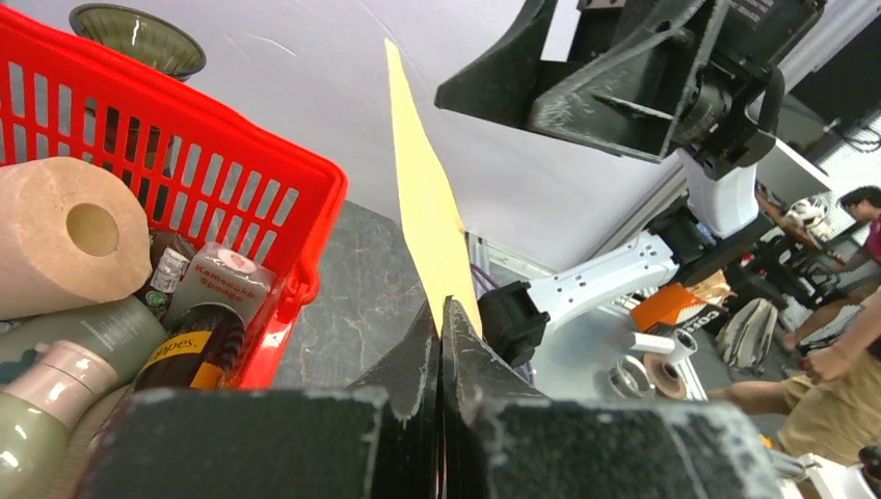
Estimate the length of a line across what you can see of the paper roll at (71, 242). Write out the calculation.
Real size ≈ 10.7 cm
Opposite edges: (64, 157), (77, 307)
Size in the image = √((77 - 64)² + (307 - 157)²) = 151 px
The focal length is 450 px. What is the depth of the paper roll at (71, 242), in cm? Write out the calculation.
Distance from the camera = focal length · real size / size in the image = 450 · 10.7 / 151 = 31.9 cm
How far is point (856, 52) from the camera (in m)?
0.700
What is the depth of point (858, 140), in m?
0.741
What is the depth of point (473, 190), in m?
0.801
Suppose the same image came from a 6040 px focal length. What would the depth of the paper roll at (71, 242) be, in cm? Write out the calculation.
Distance from the camera = focal length · real size / size in the image = 6040 · 10.7 / 151 = 428.0 cm
